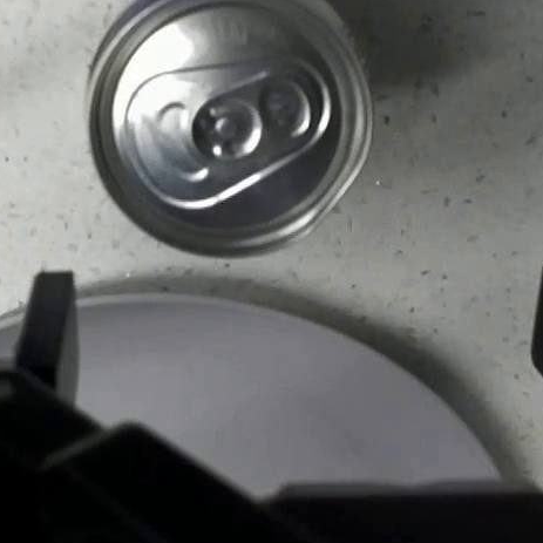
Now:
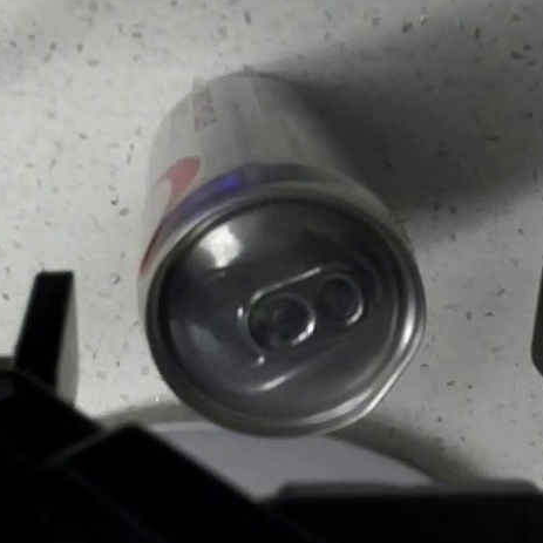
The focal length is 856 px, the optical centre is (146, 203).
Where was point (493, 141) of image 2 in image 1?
[479, 16]
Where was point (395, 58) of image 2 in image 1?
out of view
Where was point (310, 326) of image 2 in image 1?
[255, 136]
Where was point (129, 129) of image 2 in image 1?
out of view
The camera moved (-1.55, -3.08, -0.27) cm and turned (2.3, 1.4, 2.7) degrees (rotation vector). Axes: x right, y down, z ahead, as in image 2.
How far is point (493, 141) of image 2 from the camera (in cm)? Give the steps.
Match in image 1: (479, 16)
Lens distortion: small
Without the rotation = (479, 16) rotated by (-2.3, -1.4, -2.7) degrees = (444, 39)
Parallax in y = 39 - 141 = -102 px
Pixels from centre = 39 - 203 = -164 px
Depth = (focal length × move down - pixels from centre × move ahead) / parallax = (856 × (-3.08) - (-164) × (-0.27)) / (-102) = (-2636.48 - 44.28) / (-102) = -2680.76 / (-102) = 26.3 cm
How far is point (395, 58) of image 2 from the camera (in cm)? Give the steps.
Match in image 1: out of view, so can't triangulate
Estimated depth ≈ 25.4 cm
